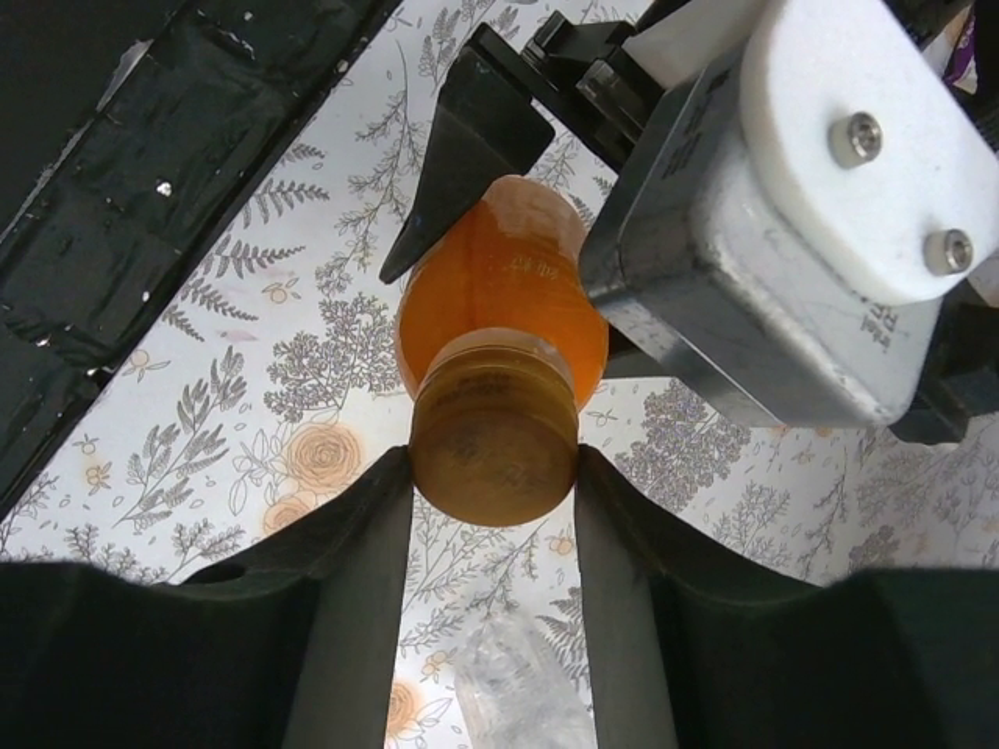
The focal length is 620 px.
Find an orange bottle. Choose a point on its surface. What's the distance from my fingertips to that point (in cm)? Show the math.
Where the fingertips would meet: at (494, 460), depth ~ 14.9 cm
Orange bottle: at (501, 336), depth ~ 14.9 cm
Ahead = object depth - fingertip depth = 14.9 - 14.9 = 0.0 cm
Right of the fingertips ~ 0.2 cm
Down from the fingertips ~ -3.0 cm
Distance = sqrt(ahead**2 + right**2 + down**2) = sqrt(0.0**2 + 0.2**2 + (-3.0)**2) = 3.0 cm
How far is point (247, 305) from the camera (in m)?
0.309
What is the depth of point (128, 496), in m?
0.311
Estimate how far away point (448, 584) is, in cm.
37.7
